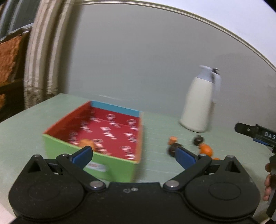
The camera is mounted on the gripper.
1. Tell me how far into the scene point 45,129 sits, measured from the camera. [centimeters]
About 28.1 cm
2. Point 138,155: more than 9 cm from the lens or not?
Yep
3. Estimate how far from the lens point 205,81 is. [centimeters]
About 41.9 cm
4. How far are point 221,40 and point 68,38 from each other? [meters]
About 0.814 m
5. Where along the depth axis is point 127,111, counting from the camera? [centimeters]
About 39.1 cm
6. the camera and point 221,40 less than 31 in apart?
Yep
